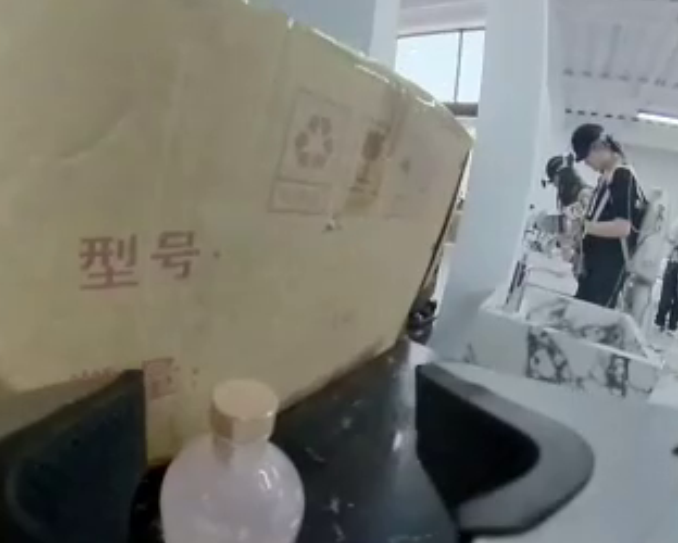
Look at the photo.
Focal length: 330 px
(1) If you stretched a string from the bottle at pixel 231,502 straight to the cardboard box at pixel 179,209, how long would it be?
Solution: About 14.3 cm.
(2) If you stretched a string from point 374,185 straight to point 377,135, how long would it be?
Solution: About 4.1 cm.
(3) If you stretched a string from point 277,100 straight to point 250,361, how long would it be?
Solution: About 17.1 cm.
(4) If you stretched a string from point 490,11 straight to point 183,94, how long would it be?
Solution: About 157.9 cm.
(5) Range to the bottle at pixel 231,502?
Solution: About 14.1 cm.
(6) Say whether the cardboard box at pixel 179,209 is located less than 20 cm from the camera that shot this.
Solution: Yes.
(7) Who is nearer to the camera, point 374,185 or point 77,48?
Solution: Point 77,48.
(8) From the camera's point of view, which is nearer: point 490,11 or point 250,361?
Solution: Point 250,361.
